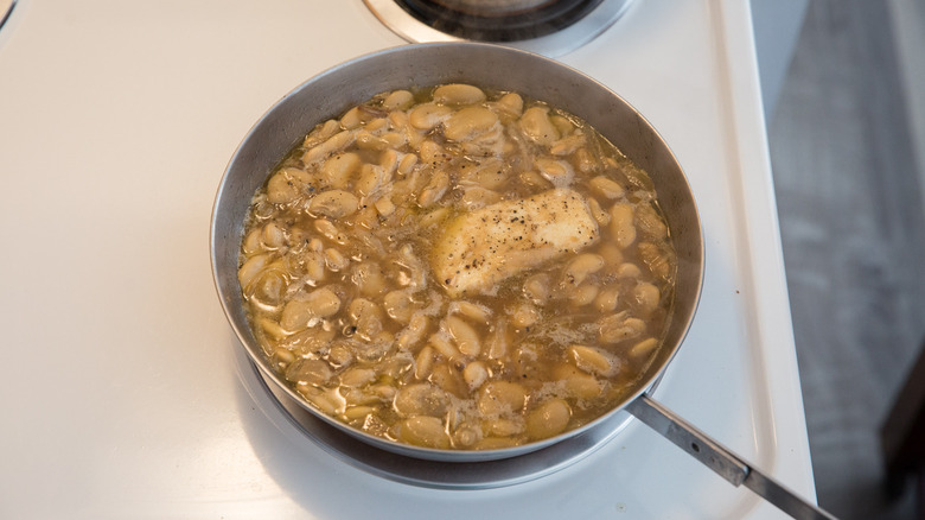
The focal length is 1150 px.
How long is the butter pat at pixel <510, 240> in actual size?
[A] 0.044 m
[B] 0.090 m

B

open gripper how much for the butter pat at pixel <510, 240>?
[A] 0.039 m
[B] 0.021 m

A

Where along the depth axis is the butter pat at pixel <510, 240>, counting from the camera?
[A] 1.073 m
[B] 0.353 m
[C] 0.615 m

C

